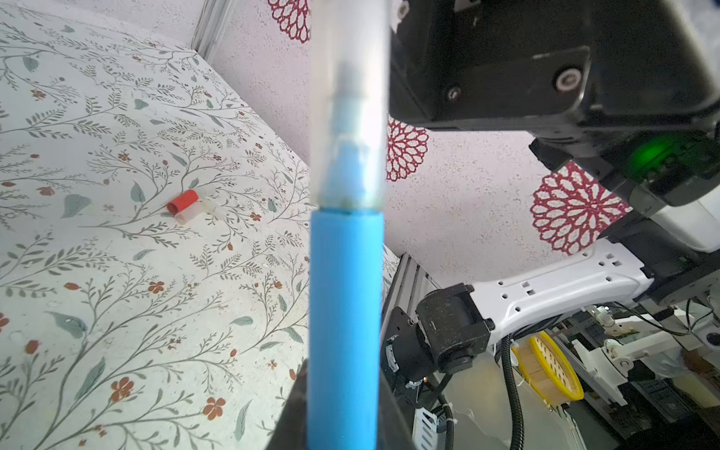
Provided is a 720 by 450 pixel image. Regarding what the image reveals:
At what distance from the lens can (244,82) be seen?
696mm

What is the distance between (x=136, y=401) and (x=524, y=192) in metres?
0.674

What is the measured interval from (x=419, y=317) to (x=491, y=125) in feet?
1.043

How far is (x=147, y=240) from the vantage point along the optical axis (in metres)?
0.292

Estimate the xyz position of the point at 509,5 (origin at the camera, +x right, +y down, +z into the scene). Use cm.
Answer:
(5.6, -7.7, 10.6)

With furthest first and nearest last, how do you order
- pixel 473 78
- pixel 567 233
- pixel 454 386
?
pixel 567 233, pixel 454 386, pixel 473 78

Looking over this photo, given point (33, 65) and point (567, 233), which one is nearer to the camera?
point (33, 65)

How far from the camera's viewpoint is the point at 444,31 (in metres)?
0.118

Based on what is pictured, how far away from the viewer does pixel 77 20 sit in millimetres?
436

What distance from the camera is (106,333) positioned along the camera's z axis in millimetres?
223

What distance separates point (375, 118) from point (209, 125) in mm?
555

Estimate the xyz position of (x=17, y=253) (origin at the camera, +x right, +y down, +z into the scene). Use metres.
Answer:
(-0.286, 0.023, 0.212)

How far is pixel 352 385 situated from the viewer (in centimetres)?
5.7

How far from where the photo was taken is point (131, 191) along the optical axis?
12.37 inches

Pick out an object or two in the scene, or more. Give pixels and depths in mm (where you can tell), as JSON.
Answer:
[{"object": "red cap", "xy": [182, 200], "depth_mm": 339}, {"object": "pale translucent cap", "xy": [351, 99]}, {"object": "blue pen", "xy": [343, 313], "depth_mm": 55}]

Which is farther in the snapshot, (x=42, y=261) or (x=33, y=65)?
(x=33, y=65)

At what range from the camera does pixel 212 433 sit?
0.233 meters

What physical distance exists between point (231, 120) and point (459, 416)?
65.7 centimetres
